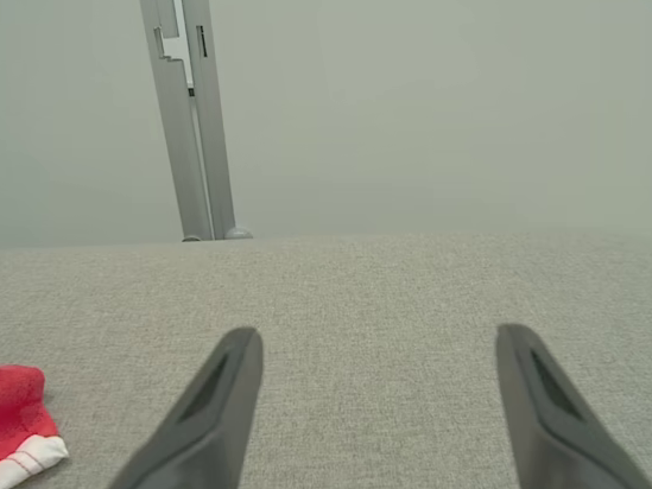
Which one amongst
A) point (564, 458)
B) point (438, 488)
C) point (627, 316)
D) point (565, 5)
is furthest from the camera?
point (565, 5)

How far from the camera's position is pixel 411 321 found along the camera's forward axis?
0.355m

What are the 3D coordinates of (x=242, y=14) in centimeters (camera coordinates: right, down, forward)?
(-9.2, -25.5, 68.0)

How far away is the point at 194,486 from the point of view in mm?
78

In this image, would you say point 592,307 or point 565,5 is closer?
point 592,307

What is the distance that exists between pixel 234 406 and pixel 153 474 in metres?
0.018

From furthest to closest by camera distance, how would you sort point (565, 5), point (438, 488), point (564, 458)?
point (565, 5)
point (438, 488)
point (564, 458)

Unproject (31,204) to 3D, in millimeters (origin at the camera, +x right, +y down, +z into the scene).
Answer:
(-372, -49, 760)

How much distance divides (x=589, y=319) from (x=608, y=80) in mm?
464

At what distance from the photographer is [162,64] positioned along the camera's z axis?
0.701 m

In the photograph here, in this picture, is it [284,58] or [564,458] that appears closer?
[564,458]

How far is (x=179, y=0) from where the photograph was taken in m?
0.677

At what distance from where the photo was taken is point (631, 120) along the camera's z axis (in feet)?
2.409

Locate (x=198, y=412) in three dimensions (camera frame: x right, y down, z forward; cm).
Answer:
(-1.9, 2.5, 8.7)

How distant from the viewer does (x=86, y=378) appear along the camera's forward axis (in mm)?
307

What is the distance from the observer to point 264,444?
262mm

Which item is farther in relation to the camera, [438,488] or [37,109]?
[37,109]

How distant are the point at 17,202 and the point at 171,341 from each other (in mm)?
528

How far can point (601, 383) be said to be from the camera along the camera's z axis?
0.302 meters

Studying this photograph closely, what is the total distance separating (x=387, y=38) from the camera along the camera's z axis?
0.692 metres

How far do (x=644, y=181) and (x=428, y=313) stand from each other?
22.08 inches

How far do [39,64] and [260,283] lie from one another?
0.465 metres

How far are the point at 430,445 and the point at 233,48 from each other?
559mm
